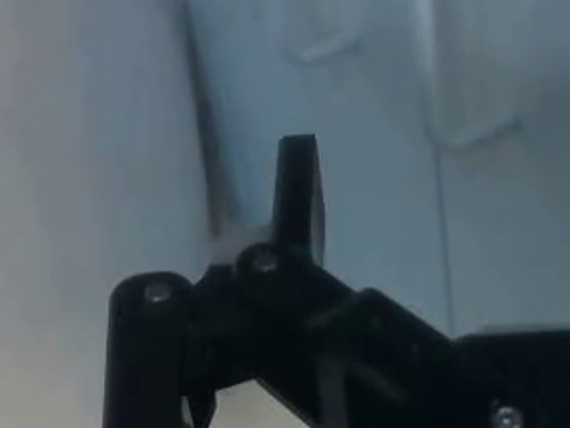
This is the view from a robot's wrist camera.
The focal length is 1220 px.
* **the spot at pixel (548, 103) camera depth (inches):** 12
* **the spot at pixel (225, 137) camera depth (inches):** 20
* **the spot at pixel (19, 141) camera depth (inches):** 19
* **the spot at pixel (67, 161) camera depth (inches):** 20
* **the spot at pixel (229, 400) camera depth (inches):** 23
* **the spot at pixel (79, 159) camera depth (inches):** 20
